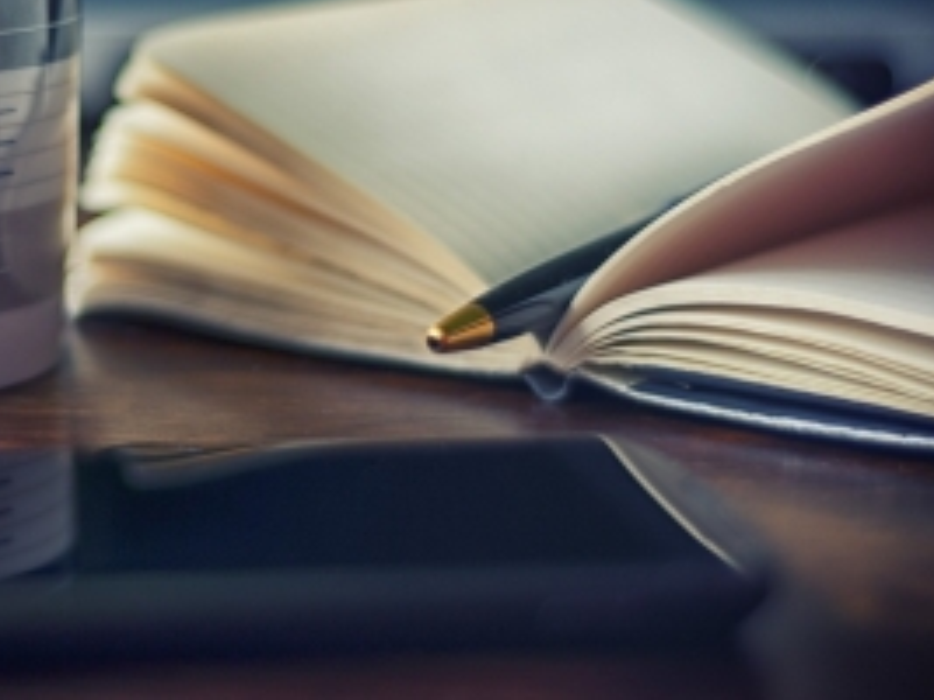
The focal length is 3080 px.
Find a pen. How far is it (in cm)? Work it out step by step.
Pixel: (529, 295)
Endpoints: (435, 351), (673, 201)
Size in pixels = √((673 − 435)² + (351 − 201)²) = 281 px
Actual size ≈ 4.3 cm
Depth = focal length × actual size ÷ size in pixels = 3080 × 4.3 ÷ 281 = 47.1 cm
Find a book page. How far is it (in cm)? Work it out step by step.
Pixel: (505, 96)
Endpoints: (141, 54), (841, 117)
Size in pixels = √((841 − 141)² + (117 − 54)²) = 703 px
Actual size ≈ 12.7 cm
Depth = focal length × actual size ÷ size in pixels = 3080 × 12.7 ÷ 703 = 55.6 cm
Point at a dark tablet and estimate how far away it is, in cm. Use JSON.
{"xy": [194, 554], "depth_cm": 40.1}
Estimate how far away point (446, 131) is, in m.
0.54
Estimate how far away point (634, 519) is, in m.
0.41
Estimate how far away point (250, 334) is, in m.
0.51
